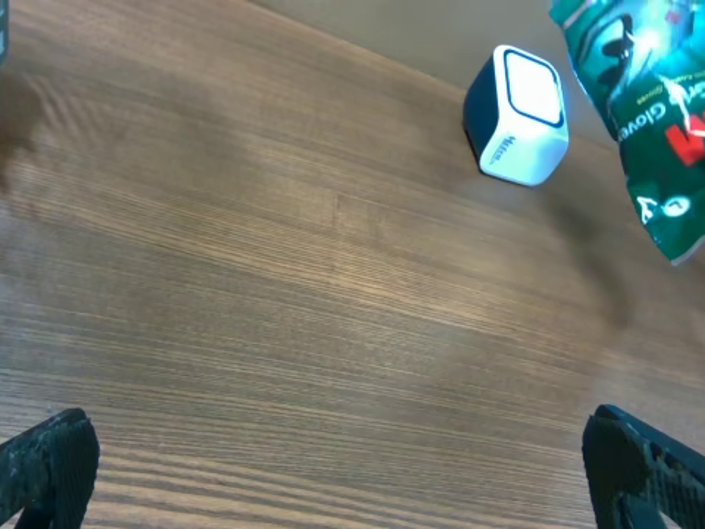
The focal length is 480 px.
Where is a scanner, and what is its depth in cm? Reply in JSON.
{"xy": [517, 113], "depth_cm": 46.5}
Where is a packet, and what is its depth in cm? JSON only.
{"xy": [688, 125], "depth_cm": 32.3}
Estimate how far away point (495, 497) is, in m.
0.274
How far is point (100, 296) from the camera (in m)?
0.258
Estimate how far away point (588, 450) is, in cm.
9.2
